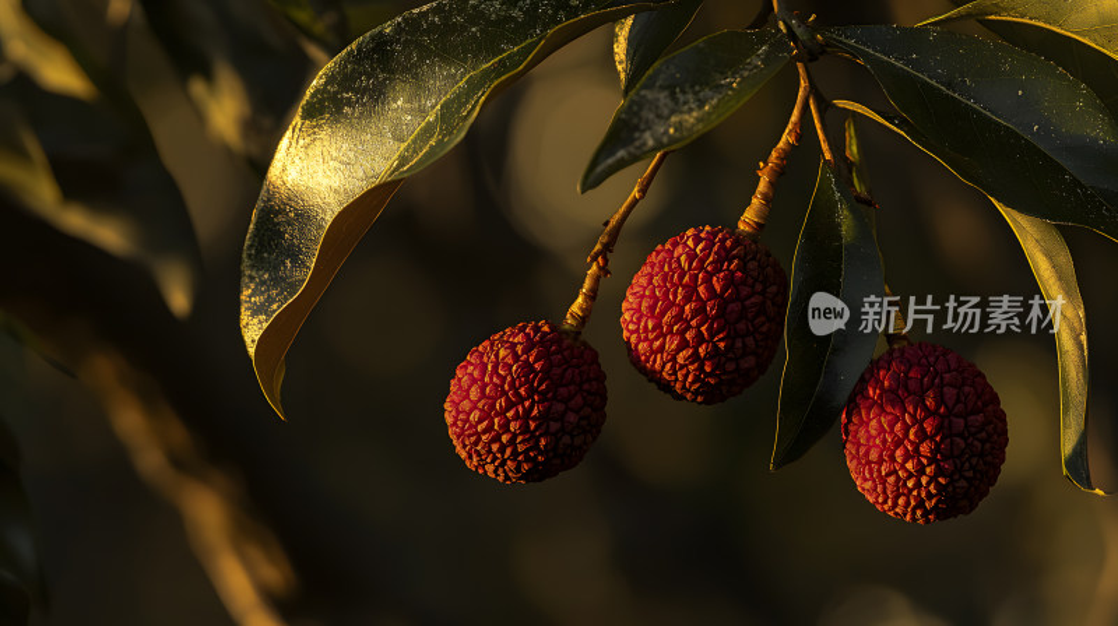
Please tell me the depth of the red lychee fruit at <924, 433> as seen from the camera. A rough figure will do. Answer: 263 millimetres
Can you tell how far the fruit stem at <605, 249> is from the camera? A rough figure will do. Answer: 267 millimetres
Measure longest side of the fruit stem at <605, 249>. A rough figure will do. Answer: 40 millimetres
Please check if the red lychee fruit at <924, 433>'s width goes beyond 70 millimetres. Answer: no
